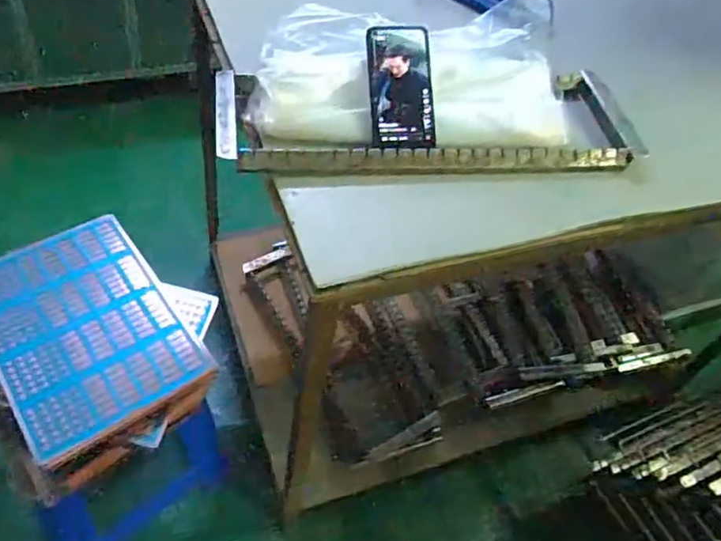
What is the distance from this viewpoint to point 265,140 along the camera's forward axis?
29.41 inches

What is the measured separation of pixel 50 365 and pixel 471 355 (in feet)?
1.77

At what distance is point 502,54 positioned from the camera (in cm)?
81.5

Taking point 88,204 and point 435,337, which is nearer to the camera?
point 435,337

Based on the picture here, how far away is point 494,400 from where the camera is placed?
0.65 meters

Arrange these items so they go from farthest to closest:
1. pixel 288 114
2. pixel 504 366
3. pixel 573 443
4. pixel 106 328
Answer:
pixel 106 328 → pixel 288 114 → pixel 504 366 → pixel 573 443

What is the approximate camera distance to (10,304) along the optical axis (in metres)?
0.80

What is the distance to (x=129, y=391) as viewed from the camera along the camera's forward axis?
774 millimetres

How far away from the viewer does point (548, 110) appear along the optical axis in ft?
2.59

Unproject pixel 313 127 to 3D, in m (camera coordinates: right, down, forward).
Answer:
(-0.060, -0.177, 0.738)

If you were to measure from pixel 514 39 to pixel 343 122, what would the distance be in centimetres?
26.9

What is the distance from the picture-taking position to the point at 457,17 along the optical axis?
3.485 feet

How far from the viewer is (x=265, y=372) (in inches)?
52.68

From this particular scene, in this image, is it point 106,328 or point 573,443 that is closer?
point 573,443

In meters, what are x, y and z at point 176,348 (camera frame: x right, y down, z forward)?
(-0.253, 0.106, 0.819)

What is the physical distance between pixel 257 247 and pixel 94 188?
0.55 meters

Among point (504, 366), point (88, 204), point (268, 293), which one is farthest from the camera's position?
point (88, 204)

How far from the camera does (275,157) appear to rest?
27.30 inches

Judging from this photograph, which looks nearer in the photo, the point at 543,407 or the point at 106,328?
the point at 543,407

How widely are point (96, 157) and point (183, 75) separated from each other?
0.34m

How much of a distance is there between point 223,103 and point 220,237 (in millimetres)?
827

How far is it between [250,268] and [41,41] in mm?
865

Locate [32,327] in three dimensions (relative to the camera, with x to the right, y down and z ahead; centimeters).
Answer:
(-44.7, 7.7, 79.4)
